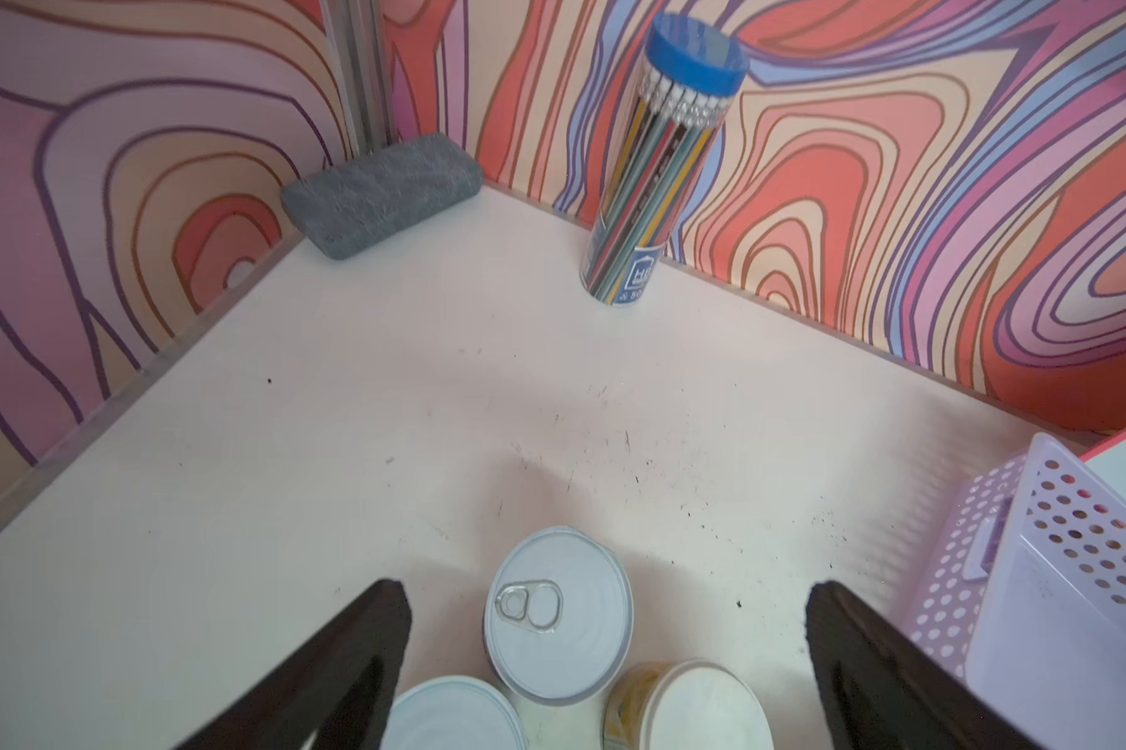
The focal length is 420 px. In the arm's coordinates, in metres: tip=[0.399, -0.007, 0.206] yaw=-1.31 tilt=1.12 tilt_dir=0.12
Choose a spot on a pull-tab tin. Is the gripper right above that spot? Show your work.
Pull-tab tin: pixel (558, 612)
Spot straight below the gripper: (526, 654)
Error right in the picture ≈ 0.014 m
Error up in the picture ≈ 0.016 m
Picture right, in the arm's axes = (cos(yaw), sin(yaw)) = (cos(-1.31), sin(-1.31)) = (0.258, -0.966)
Picture up, in the arm's axes = (-sin(yaw), cos(yaw)) = (0.966, 0.258)
Move = error right × picture right + error up × picture up = 0.014 × (0.258, -0.966) + 0.016 × (0.966, 0.258) = (0.019, -0.009) m
New position = tip + move = (0.399, -0.007) + (0.019, -0.009) = (0.418, -0.016) m
Distance to move = √(0.019² + (-0.009)²) = 0.021 m
Lined up (within 0.02 m)? 0.021 ≥ 0.02, so no
